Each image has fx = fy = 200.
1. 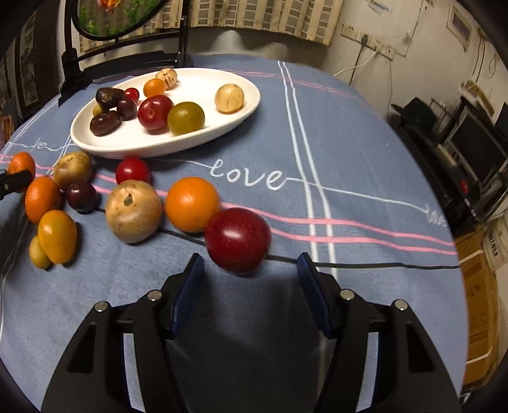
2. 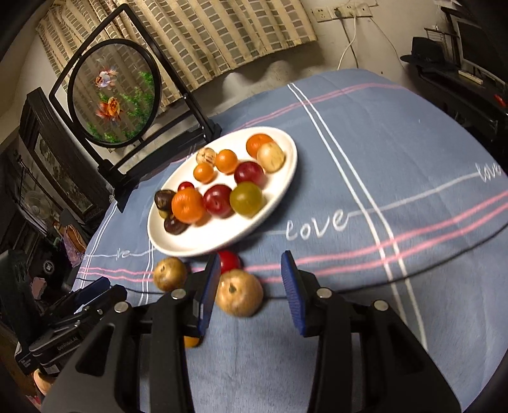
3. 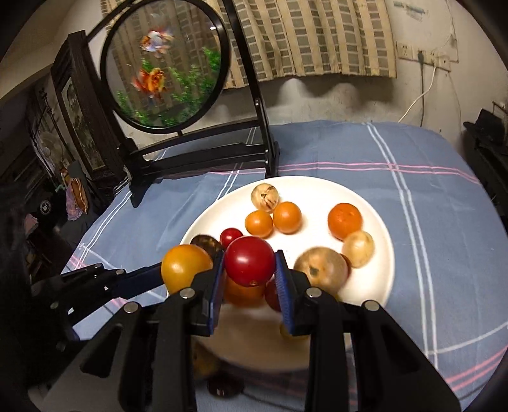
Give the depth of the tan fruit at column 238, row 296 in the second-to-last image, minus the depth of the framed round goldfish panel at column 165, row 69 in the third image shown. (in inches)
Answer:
-4.3 inches
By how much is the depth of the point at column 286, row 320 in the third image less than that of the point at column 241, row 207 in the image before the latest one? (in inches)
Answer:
5.5 inches
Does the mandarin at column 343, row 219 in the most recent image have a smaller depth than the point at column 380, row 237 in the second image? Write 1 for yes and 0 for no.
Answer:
0
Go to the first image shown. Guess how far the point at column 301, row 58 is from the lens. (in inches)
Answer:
approx. 30.0 inches
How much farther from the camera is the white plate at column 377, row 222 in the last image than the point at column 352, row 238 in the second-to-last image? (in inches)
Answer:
1.3 inches
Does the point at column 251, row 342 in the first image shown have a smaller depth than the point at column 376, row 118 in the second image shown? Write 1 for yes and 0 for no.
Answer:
1
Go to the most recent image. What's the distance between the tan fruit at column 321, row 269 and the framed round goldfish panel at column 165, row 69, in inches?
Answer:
approx. 15.0 inches
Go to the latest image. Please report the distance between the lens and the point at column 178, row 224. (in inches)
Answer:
approx. 12.3 inches
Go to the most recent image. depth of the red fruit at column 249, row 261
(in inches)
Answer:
approx. 4.1 inches
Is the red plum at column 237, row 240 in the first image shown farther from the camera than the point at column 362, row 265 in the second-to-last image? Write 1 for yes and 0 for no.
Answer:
0
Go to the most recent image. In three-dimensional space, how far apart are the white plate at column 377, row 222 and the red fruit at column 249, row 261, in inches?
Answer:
approx. 6.8 inches
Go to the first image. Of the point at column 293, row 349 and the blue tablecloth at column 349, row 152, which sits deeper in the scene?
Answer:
the blue tablecloth at column 349, row 152
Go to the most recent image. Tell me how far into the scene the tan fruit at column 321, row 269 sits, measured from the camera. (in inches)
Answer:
approx. 5.4 inches
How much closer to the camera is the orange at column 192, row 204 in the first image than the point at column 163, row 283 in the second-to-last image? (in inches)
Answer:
3.2 inches
